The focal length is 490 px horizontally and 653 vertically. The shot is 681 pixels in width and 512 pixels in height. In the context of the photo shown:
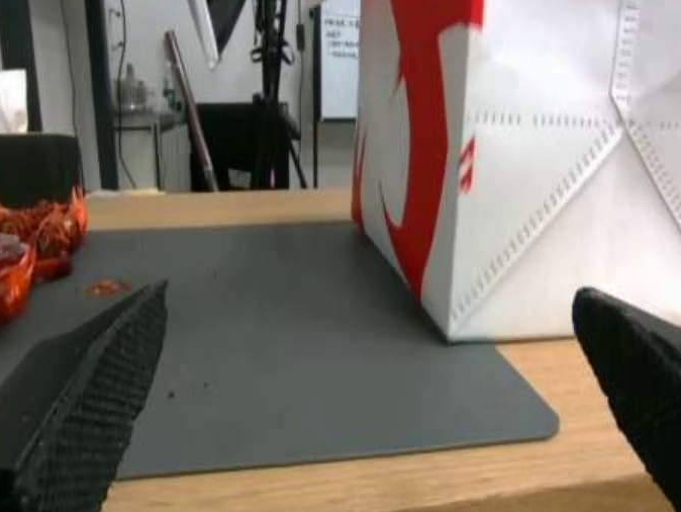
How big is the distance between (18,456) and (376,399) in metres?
0.19

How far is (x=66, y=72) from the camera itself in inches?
42.93

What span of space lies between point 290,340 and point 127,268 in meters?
0.21

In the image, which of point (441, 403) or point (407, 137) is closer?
point (441, 403)

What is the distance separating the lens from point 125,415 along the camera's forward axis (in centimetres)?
9.2

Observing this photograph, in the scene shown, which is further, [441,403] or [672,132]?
[672,132]

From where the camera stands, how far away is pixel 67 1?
1.09 metres

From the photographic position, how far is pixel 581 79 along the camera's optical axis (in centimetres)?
27.8

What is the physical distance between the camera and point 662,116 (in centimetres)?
29.0

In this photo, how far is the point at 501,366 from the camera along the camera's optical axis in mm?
263

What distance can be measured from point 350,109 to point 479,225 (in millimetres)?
2483

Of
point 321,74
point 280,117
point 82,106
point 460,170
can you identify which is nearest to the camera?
point 460,170

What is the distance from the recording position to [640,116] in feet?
0.95

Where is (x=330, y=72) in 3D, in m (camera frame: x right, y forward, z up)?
(-0.055, 2.644, 0.731)

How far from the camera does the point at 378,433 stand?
8.32 inches

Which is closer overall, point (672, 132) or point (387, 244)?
point (672, 132)

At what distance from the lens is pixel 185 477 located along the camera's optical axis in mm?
188

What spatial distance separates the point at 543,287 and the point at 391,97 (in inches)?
5.69

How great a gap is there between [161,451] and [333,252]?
0.924 feet

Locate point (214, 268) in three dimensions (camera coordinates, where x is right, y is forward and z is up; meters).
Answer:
(-0.110, 0.425, -0.009)

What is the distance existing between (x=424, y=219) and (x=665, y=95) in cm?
14.6

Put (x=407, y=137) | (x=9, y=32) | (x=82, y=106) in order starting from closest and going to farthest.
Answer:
(x=407, y=137) → (x=9, y=32) → (x=82, y=106)

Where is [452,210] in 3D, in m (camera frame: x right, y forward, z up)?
(0.062, 0.278, 0.018)
